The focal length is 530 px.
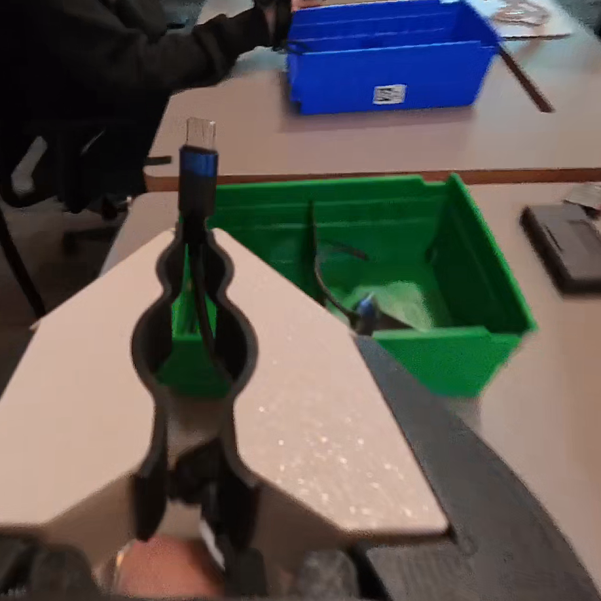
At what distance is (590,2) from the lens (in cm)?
331.6

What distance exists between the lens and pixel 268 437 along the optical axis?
0.076 metres

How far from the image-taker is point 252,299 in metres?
0.104

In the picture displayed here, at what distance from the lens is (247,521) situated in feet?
0.252

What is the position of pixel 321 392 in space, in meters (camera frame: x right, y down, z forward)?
(0.002, 0.014, 0.085)

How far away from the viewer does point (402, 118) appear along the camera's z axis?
2.775ft

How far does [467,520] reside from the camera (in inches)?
2.80

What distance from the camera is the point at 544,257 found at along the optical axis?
631 millimetres

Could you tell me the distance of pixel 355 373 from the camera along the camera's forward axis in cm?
9.0

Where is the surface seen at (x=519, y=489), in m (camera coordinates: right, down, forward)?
(0.027, 0.024, 0.077)

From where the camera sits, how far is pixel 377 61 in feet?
2.589

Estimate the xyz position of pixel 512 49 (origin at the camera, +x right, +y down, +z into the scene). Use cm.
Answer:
(36.4, -45.8, 102.9)
